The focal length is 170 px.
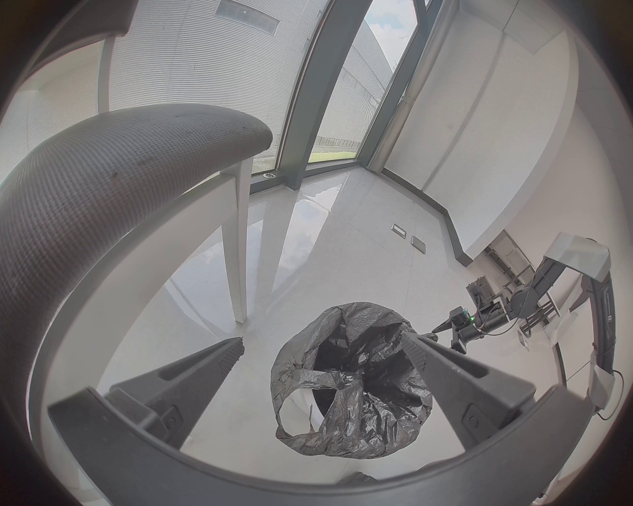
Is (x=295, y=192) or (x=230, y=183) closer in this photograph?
(x=230, y=183)

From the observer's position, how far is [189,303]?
1.269 feet

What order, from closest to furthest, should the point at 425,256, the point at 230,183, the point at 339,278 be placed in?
the point at 230,183 → the point at 339,278 → the point at 425,256

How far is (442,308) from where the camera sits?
28.22 inches

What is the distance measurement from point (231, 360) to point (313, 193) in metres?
1.042

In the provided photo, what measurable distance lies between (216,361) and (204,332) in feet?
1.316

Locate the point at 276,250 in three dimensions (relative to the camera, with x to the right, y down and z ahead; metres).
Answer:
(-0.149, -0.013, 0.622)

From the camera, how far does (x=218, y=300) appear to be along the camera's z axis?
427 millimetres

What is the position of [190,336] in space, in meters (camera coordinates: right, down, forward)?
(-0.313, 0.204, 0.338)

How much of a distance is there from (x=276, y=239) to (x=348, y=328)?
1.585 feet

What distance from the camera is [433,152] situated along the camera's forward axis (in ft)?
5.680

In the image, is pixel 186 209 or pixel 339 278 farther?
pixel 339 278

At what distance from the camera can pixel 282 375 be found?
191mm

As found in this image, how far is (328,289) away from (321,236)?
10.89 inches

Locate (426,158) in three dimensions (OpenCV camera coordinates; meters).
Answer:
(1.453, -1.259, 1.818)

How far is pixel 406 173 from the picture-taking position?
204.1 centimetres

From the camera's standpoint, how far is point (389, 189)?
1730 millimetres

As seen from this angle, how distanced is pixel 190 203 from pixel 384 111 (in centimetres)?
234.5

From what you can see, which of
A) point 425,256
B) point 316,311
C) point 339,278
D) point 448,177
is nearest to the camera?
point 316,311

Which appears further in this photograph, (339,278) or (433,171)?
(433,171)

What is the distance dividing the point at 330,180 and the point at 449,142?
179.5 cm

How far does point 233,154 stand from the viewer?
90mm

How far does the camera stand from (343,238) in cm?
81.0
